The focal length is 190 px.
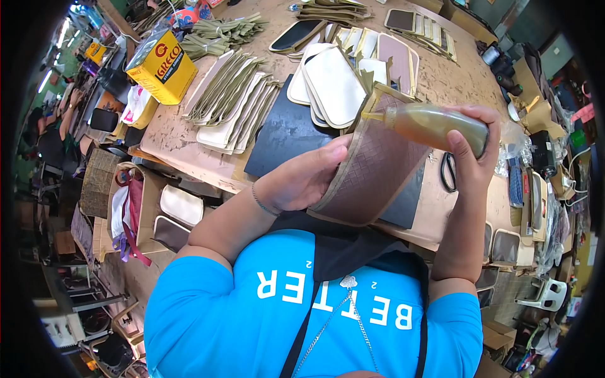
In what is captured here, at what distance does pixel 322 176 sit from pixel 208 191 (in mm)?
1136

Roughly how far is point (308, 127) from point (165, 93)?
46.9 centimetres

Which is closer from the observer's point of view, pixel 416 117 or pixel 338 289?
pixel 416 117

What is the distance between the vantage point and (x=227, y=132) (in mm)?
420

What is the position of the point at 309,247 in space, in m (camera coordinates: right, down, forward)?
(0.002, 0.085, 0.262)

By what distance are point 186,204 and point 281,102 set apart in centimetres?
50.1

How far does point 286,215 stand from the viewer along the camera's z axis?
437 mm

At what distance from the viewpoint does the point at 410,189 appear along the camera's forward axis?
0.403 m

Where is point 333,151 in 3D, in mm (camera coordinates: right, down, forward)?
(26, -35, 192)

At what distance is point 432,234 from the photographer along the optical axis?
40.9 cm

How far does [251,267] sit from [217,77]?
0.461 m

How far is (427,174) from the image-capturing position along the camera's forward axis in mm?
431

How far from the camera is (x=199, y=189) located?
3.855 ft

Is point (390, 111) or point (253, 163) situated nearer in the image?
point (390, 111)

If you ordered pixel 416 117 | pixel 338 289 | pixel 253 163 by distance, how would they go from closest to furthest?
1. pixel 416 117
2. pixel 338 289
3. pixel 253 163

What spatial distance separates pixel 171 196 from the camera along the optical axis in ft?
2.056

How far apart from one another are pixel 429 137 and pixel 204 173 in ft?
1.631

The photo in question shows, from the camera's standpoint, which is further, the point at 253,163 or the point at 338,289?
the point at 253,163

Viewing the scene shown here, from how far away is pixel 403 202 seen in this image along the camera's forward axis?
15.64 inches

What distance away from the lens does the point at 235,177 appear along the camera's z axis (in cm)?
44.4

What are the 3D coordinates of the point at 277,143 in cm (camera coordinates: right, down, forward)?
(-7.0, -9.8, 43.4)

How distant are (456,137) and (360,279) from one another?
0.209 m

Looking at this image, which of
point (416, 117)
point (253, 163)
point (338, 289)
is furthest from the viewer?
point (253, 163)
